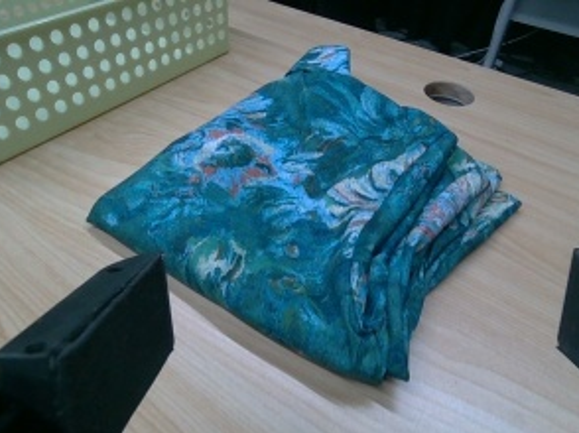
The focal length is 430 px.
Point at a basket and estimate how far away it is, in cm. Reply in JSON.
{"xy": [22, 65], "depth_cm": 28.4}
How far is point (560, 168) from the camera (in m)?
0.349
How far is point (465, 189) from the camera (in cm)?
26.7
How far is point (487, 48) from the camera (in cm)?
206.0
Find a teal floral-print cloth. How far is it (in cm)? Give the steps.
Position in the image: (312, 207)
Endpoints: (203, 125), (441, 280)
Size in pixels = √((441 - 203)² + (280 - 125)²) = 284 px
Actual size ≈ 18.9 cm
Distance = focal length · actual size / size in pixels = 430 · 18.9 / 284 = 28.6 cm
